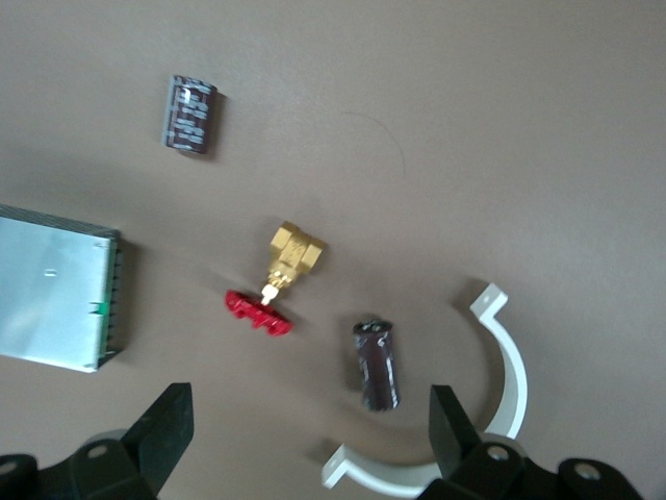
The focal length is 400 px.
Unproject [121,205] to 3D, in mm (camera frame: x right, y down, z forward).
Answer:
(-161, -36, 300)

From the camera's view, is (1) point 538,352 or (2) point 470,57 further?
(1) point 538,352

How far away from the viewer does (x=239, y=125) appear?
0.29 metres

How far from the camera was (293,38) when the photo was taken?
0.913 ft

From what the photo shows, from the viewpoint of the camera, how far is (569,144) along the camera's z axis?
28.7cm

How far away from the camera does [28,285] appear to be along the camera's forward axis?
27.2 cm

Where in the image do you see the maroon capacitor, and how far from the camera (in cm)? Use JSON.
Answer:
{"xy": [377, 365], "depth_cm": 28.9}

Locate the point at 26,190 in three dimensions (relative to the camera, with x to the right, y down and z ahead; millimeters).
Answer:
(-231, -48, 299)

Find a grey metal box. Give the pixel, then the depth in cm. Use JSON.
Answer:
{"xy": [57, 302], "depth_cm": 27.4}

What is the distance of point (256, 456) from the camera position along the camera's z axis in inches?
13.13

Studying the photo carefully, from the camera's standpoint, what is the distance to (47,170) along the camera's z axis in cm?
29.6

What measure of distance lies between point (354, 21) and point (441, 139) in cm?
10.1

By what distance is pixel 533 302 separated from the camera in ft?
1.01

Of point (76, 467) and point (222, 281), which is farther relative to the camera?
point (222, 281)

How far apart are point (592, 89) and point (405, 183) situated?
0.15 m

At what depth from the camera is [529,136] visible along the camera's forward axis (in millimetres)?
287

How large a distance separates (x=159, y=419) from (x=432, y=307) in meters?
0.23

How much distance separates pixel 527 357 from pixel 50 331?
351 millimetres
